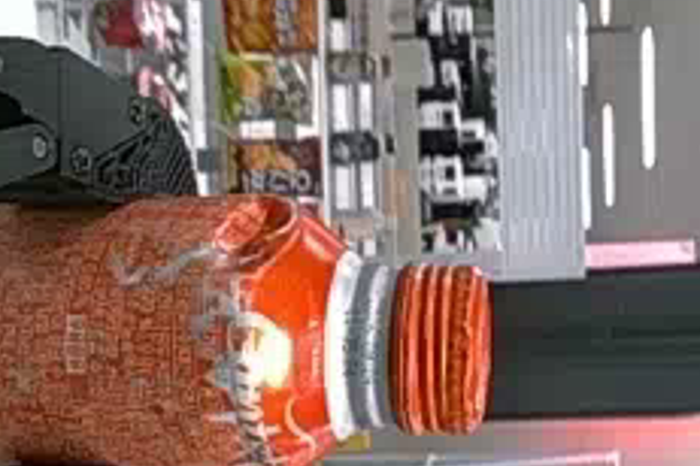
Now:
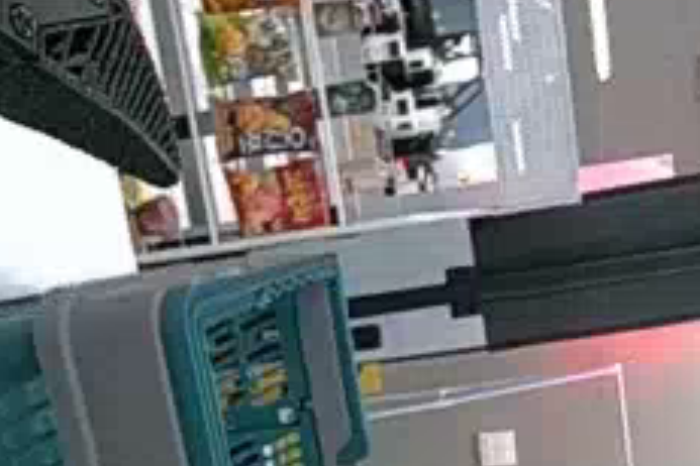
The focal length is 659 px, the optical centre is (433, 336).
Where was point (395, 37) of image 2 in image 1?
[450, 107]
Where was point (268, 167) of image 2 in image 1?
hidden
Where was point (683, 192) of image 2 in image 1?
[692, 278]
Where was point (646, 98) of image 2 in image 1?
[687, 187]
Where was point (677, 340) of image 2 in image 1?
[684, 434]
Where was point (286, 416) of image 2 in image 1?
hidden
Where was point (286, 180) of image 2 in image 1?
hidden
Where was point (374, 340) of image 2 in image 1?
hidden
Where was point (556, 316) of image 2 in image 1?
[546, 392]
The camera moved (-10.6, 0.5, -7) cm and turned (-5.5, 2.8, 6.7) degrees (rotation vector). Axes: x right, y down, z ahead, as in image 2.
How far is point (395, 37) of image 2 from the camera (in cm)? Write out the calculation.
In image 1: (450, 107)
Lens distortion: small
Corrected for the turn = (450, 107) rotated by (5.5, -2.8, -6.7) degrees = (386, 35)
Parallax in x = 386 − 395 = -9 px, too small to triangulate
Estimated depth ≈ 675.4 cm
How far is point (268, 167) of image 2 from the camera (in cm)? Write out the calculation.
In image 1: hidden, so can't triangulate
Estimated depth ≈ 151.8 cm
